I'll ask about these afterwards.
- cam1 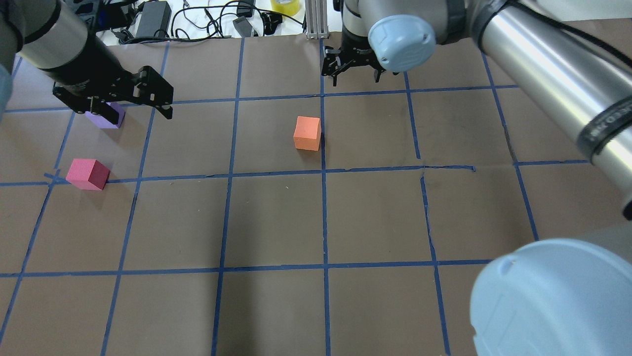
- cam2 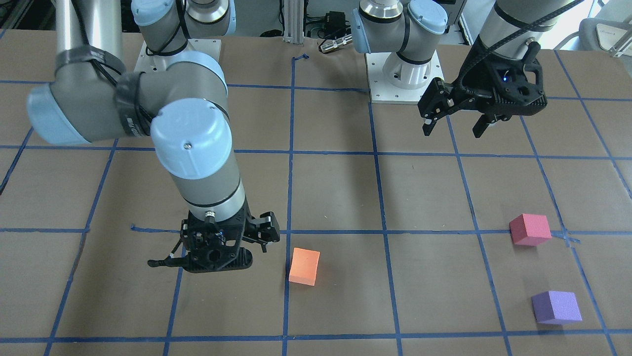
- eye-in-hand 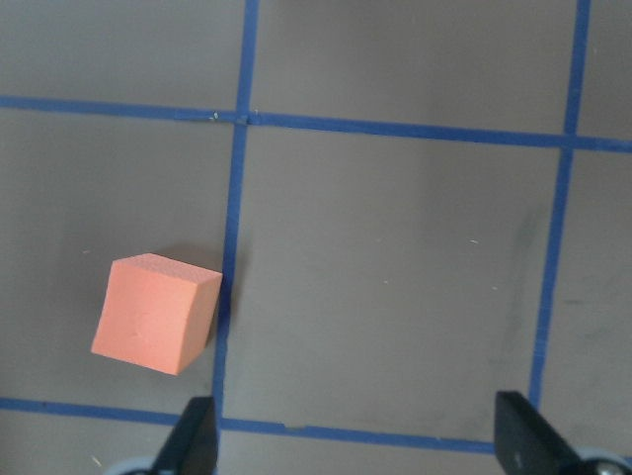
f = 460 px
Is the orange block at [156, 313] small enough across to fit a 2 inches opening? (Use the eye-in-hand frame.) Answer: no
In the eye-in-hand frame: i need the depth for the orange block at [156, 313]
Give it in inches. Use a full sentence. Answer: Along the camera's viewing axis, the orange block at [156, 313] is 11.5 inches out.
